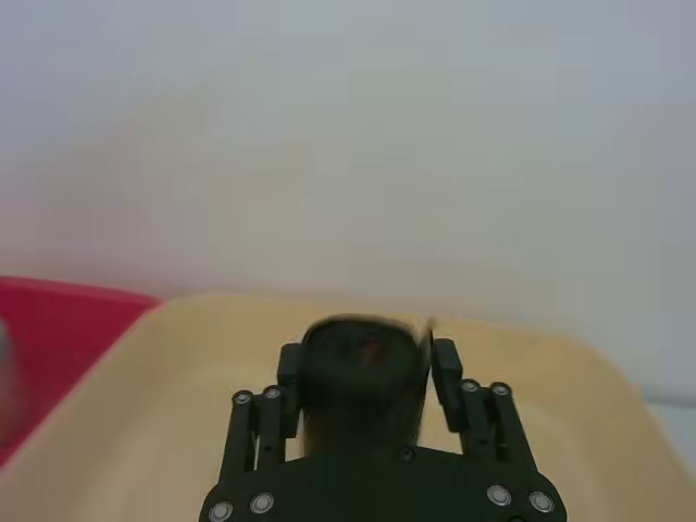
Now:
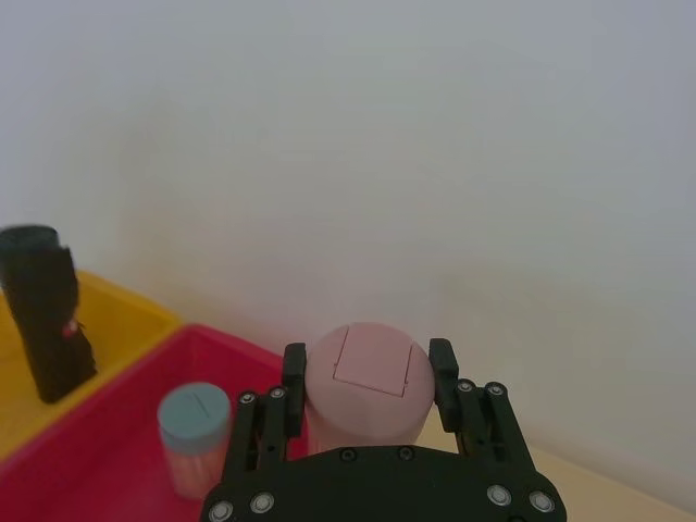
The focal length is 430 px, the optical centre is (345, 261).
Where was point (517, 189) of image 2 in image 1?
[287, 59]
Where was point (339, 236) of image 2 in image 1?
[153, 144]
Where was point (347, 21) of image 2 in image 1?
out of view
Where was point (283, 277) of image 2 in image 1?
[111, 204]
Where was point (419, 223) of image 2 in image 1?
[218, 112]
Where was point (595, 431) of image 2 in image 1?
[407, 281]
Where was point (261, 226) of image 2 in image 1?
[76, 152]
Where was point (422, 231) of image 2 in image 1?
[223, 120]
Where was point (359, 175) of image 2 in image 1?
[153, 73]
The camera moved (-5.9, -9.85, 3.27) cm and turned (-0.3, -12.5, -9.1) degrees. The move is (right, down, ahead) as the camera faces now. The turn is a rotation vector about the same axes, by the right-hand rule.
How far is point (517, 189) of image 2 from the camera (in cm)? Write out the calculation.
In image 1: (287, 59)
Lens distortion: small
Without the rotation = (287, 59) rotated by (0.3, 12.5, 9.1) degrees = (414, 57)
Disparity in y = 57 - 189 = -132 px
Pixels from centre = 57 - 261 = -204 px
Depth = (focal length * move down - pixels from centre * move ahead) / disparity = (430 * (-9.85) - (-204) * 3.27) / (-132) = (-4235.5 - (-667.08)) / (-132) = -3568.42 / (-132) = 27.0 cm
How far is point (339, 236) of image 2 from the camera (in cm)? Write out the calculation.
In image 1: (153, 144)
Lens distortion: small
Without the rotation = (153, 144) rotated by (0.3, 12.5, 9.1) degrees = (276, 129)
Disparity in y = 129 - 236 = -107 px
Pixels from centre = 129 - 261 = -132 px
Depth = (focal length * move down - pixels from centre * move ahead) / disparity = (430 * (-9.85) - (-132) * 3.27) / (-107) = (-4235.5 - (-431.64)) / (-107) = -3803.86 / (-107) = 35.6 cm
